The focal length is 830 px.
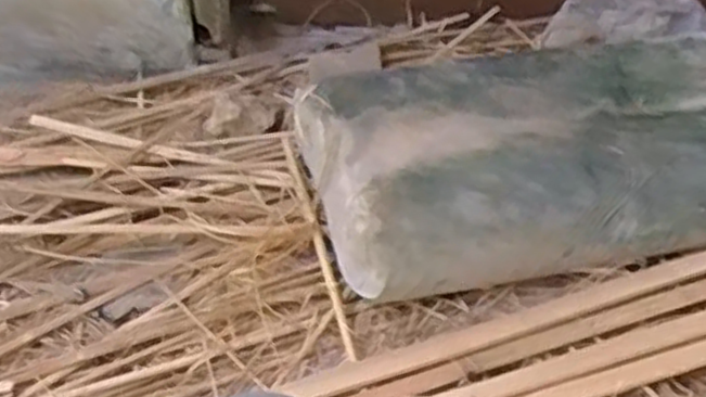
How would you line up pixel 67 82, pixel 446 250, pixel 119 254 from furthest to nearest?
1. pixel 67 82
2. pixel 119 254
3. pixel 446 250

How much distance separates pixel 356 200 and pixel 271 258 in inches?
5.22

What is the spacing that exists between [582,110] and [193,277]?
0.52 meters

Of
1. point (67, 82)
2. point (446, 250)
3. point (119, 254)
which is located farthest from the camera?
point (67, 82)

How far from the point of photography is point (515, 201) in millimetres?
944

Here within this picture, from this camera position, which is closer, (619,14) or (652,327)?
(652,327)

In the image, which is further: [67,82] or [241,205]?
[67,82]

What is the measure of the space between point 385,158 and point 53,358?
1.480 feet

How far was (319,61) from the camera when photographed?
1.22 metres

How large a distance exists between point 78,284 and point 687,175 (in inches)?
28.37

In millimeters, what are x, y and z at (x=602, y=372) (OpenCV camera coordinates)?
(267, 189, 906)

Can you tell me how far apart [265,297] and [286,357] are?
7.7 cm

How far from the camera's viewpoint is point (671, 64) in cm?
114.4

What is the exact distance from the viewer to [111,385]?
88.7 centimetres

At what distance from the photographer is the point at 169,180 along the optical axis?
1068mm

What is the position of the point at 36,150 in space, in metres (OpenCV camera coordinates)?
(-0.431, -0.066, 1.104)

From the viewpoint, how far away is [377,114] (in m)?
1.03

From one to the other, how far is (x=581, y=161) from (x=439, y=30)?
36.7cm

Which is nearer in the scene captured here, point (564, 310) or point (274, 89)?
point (564, 310)

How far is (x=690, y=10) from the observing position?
125.7 cm

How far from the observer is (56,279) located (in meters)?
0.98

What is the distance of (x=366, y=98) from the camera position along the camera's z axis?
1.04 metres

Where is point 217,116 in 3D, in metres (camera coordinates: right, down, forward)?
(-0.187, -0.111, 1.137)
